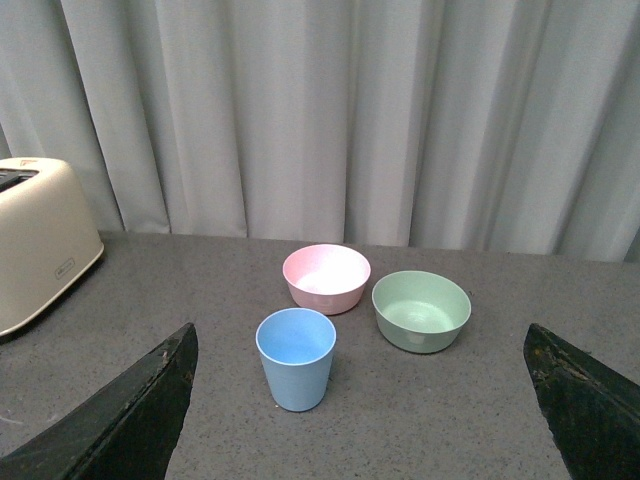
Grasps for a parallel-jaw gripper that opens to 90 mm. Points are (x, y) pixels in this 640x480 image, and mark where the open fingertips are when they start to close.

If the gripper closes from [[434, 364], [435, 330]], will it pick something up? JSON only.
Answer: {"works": true}

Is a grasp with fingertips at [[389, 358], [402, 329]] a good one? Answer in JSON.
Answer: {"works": true}

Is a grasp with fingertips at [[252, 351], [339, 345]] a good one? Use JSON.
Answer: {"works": true}

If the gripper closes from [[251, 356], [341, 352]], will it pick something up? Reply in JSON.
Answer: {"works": true}

